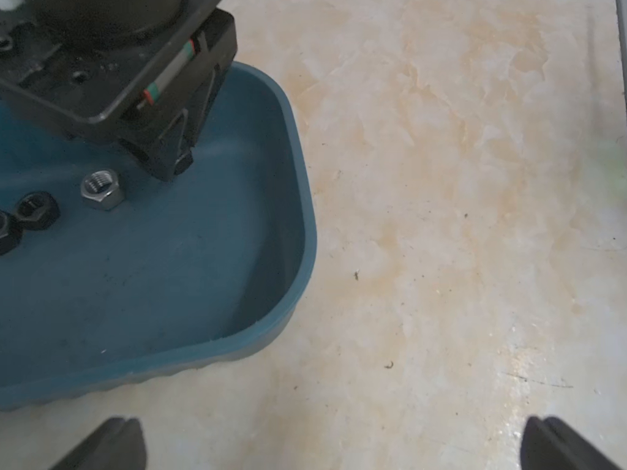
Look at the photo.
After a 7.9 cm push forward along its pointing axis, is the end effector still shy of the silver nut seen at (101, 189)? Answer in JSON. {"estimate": true}
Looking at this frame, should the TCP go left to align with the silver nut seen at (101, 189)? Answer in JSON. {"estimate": true}
